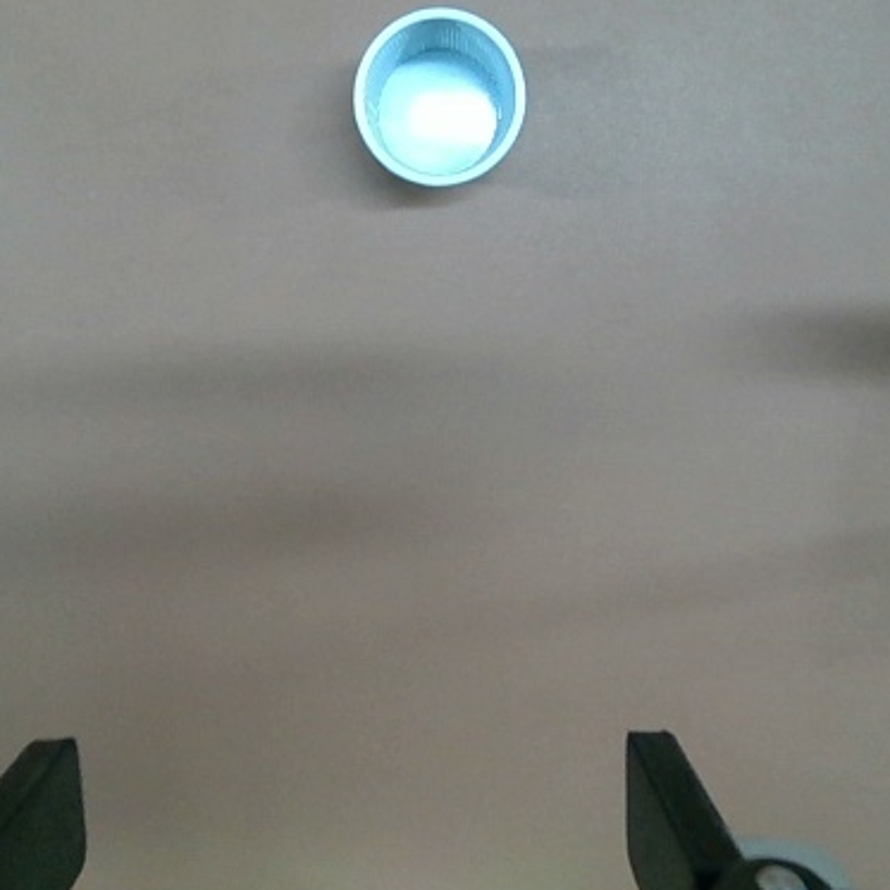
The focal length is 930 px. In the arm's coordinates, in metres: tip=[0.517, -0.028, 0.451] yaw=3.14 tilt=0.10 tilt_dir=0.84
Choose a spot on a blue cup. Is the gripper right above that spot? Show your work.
Blue cup: at (366, 96)
Spot straight below the gripper: (437, 374)
Error right in the image ≈ -0.035 m
Error up in the image ≈ 0.167 m
Image right, in the arm's axes = (cos(yaw), sin(yaw)) = (cos(3.14), sin(3.14)) = (-1.000, 0.002)
Image up, in the arm's axes = (-sin(yaw), cos(yaw)) = (-0.002, -1.000)
Move = error right * image right + error up * image up = -0.035 * (-1.000, 0.002) + 0.167 * (-0.002, -1.000) = (0.035, -0.167) m
New position = tip + move = (0.517, -0.028) + (0.035, -0.167) = (0.552, -0.195) m
Length of the move = sqrt(0.035^2 + (-0.167)^2) = 0.171 m
Lined up (within 0.02 m)? 0.171 >= 0.02, so no
